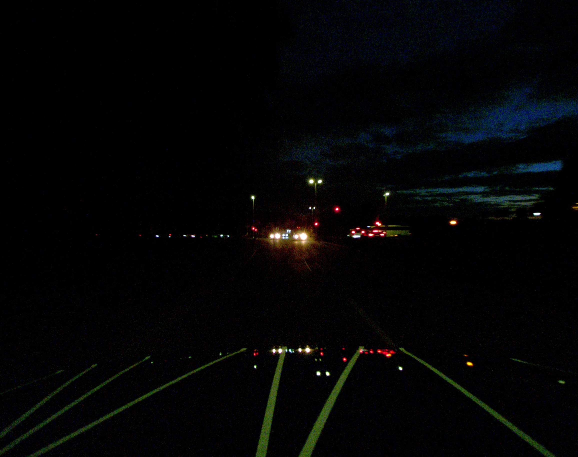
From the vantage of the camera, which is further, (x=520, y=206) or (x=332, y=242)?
(x=520, y=206)

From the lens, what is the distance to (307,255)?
14.0 meters

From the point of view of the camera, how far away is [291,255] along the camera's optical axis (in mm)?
15046

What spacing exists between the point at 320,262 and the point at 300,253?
14.3 ft

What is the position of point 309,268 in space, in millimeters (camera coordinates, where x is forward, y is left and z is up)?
(9601, -851, -1687)

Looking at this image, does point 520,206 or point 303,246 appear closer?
point 303,246

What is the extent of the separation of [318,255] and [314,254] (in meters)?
0.81

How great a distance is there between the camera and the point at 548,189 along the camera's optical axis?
33173 millimetres

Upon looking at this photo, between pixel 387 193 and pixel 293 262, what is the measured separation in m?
54.7

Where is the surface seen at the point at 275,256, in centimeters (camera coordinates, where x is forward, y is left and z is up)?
(1442, 84, -179)

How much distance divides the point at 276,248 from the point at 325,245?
461cm

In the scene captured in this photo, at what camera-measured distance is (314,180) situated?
44.1 m

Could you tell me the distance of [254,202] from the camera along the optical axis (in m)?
62.8

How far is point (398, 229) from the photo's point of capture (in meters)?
64.1

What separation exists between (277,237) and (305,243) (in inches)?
826

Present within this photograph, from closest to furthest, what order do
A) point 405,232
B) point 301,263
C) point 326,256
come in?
point 301,263 < point 326,256 < point 405,232

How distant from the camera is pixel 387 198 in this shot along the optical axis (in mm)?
59042

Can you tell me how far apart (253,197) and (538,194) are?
2120 inches

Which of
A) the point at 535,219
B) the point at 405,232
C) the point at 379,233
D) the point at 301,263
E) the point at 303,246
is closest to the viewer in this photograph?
the point at 301,263

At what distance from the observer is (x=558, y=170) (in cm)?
3183

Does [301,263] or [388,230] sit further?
[388,230]

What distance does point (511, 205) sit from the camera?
66875mm

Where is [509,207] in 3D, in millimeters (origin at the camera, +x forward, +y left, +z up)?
(68895, -65620, 6088)
